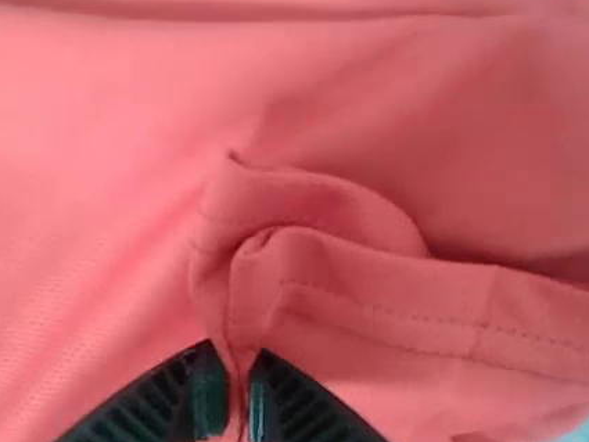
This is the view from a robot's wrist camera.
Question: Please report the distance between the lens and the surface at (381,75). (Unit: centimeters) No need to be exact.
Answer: Roughly 12 cm

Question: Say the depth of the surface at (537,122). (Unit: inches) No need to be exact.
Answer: Roughly 5 in

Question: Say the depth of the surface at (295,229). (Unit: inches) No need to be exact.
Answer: Roughly 5 in

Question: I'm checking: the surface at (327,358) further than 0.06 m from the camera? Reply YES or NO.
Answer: YES

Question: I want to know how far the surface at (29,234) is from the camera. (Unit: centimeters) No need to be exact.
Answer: Roughly 13 cm

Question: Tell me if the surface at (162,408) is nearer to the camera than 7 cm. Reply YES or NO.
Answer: NO

